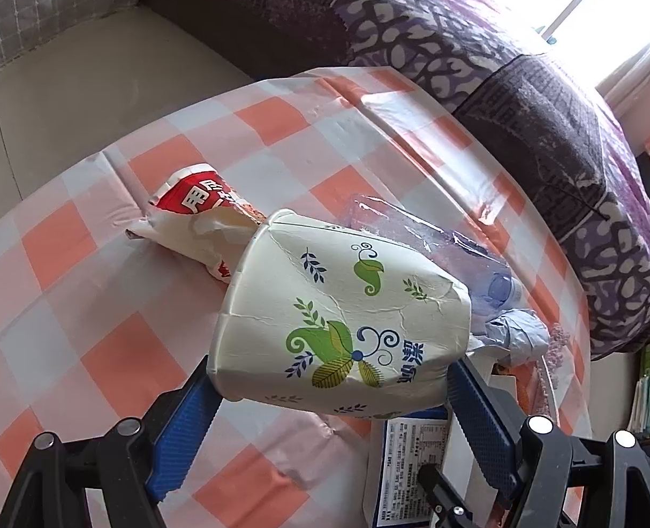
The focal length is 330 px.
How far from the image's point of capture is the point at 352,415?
10.9 cm

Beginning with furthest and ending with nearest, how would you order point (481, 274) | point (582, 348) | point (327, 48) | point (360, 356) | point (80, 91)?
point (80, 91) → point (327, 48) → point (582, 348) → point (481, 274) → point (360, 356)

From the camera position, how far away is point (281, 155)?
286mm

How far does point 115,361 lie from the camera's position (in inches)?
6.93

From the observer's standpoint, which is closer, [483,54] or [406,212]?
[406,212]

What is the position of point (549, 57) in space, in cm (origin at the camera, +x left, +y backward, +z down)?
(-78.1, -79.1, -74.1)

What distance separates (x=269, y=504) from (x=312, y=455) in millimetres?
46

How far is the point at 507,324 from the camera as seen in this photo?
241 mm

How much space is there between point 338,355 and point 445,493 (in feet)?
0.471

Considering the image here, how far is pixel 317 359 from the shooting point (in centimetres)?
10.0

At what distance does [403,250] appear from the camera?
0.125m

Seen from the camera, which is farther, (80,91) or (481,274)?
(80,91)

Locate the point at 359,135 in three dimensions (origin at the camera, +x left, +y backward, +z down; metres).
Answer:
(-0.035, -0.325, -0.134)

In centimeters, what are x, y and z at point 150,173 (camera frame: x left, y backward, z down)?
(14.3, -23.6, -7.5)

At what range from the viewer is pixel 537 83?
0.445m

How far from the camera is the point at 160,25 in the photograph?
73.2 cm

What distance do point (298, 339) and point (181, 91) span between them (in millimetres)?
757

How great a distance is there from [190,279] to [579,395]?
1.418ft

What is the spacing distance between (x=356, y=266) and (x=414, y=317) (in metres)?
0.027

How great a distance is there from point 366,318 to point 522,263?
30.9 centimetres

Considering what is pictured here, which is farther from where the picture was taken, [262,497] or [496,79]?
[496,79]

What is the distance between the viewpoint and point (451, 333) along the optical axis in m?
0.106

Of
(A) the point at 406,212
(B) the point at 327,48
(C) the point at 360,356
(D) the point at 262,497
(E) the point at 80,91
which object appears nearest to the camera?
(C) the point at 360,356
